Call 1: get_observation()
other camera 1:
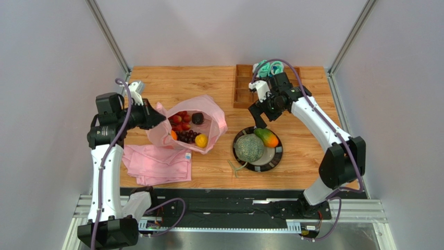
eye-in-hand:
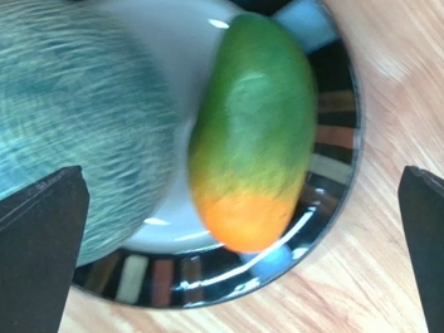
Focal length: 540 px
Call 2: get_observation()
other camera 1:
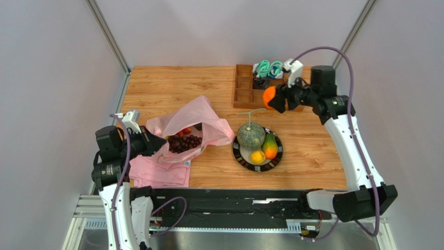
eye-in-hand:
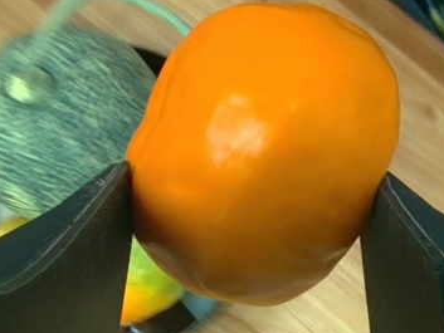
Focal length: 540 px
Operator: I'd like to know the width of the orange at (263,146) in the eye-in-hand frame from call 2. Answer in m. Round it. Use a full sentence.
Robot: The span of the orange at (263,146) in the eye-in-hand frame from call 2 from edge to edge is 0.06 m.
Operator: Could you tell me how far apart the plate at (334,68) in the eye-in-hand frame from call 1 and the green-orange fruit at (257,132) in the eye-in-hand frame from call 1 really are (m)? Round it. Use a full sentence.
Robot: From the plate at (334,68) in the eye-in-hand frame from call 1 to the green-orange fruit at (257,132) in the eye-in-hand frame from call 1 it is 0.07 m.
